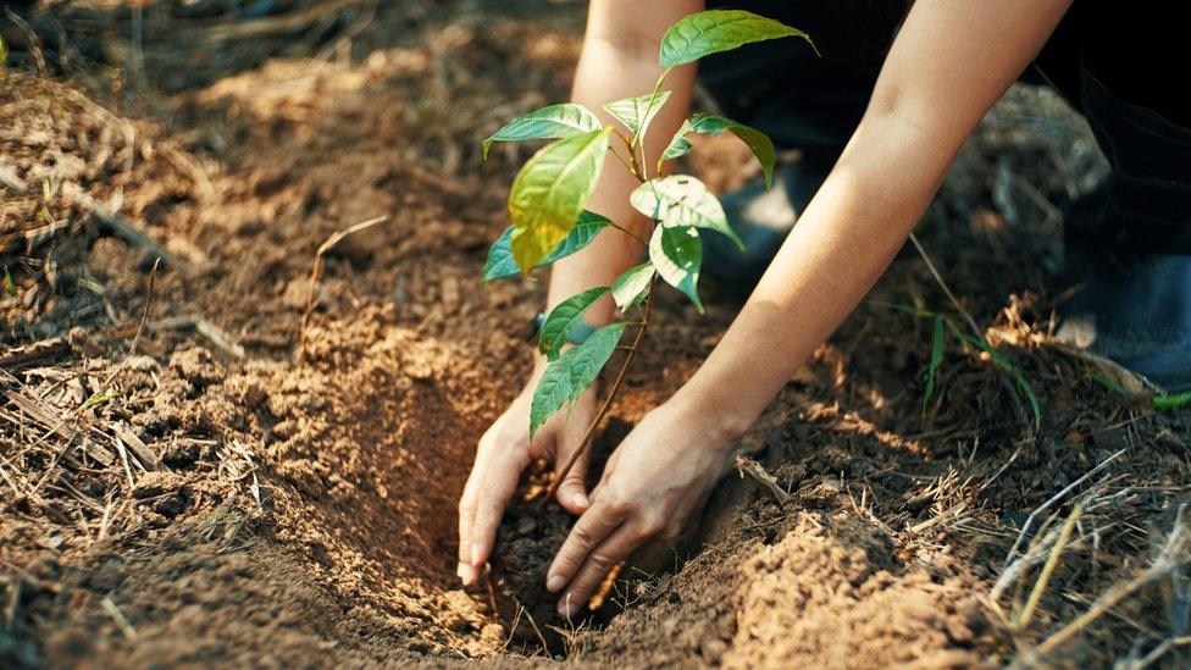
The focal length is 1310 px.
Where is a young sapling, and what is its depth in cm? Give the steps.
Position in the image: (655, 197)
Edges: (546, 497), (714, 10)
Span in the image = √((714 - 546)² + (497 - 10)²) = 515 px
True span ≈ 33.0 cm
Depth = focal length · true span / span in the image = 1310 · 33.0 / 515 = 83.9 cm
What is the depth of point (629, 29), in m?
1.015
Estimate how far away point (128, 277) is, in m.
1.105
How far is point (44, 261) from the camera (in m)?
1.084
